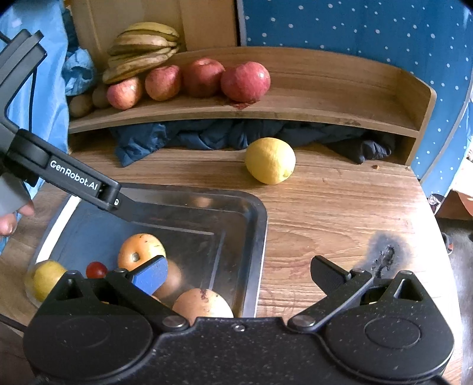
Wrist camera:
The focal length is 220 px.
To focus on the lemon instead of the tan round fruit at (204,305), should a photographer set the lens farther or nearer?
A. farther
B. nearer
A. farther
If the cherry tomato at (96,269) were knocked straight sideways toward the closer of the photo's left and right edges, which edge would it head for, right or left?
A. left
B. right
A. left
If I'm looking into the lens and want the tan round fruit at (204,305) moved next to the cherry tomato at (96,269), do I move it to my right or left?
A. right
B. left
A. right
Which way, rightward or leftward in the camera's view, must the orange fruit at (140,249) be slid to knock into the lemon?
A. leftward
B. rightward
B. rightward
